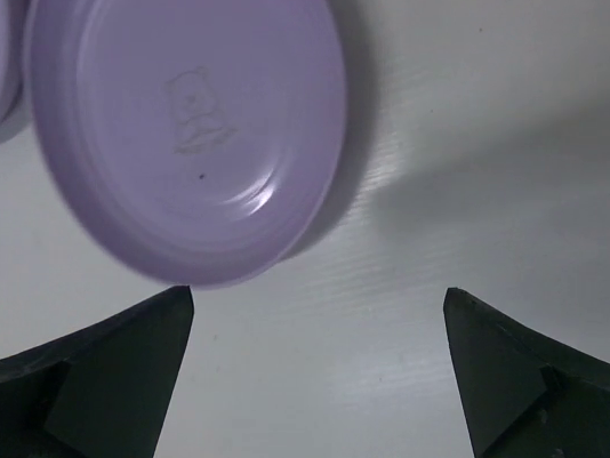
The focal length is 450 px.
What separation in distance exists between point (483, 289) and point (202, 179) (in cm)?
16.7

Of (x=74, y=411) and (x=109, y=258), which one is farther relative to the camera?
(x=109, y=258)

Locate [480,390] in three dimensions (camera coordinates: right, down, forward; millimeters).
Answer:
(45, 41, 110)

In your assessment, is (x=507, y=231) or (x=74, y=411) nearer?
(x=74, y=411)

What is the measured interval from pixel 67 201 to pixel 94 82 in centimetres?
7.5

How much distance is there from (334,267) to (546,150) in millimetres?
119

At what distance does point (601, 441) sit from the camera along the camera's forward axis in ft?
0.193

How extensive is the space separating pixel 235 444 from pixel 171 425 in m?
0.054

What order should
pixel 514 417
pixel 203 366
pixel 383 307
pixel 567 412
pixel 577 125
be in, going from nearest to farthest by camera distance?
pixel 567 412 → pixel 514 417 → pixel 577 125 → pixel 383 307 → pixel 203 366

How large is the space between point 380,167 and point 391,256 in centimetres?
4.6

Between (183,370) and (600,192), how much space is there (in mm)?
269

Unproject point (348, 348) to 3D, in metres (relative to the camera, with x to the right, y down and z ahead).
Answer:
(0.025, 0.068, 0.251)

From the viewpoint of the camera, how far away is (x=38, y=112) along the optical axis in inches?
11.18

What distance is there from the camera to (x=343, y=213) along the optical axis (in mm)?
236

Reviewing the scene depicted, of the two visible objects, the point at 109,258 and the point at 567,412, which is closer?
the point at 567,412

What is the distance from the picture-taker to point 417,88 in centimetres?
20.8

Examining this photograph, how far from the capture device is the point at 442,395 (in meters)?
0.233

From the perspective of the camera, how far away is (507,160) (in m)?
0.197

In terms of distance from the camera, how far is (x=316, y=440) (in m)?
0.274

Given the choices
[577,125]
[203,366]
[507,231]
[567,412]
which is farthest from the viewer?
[203,366]

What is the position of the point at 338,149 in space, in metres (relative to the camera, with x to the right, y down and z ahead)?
(0.017, -0.040, 0.223)

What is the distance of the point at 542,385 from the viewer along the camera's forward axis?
0.251 feet

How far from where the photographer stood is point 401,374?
240 mm
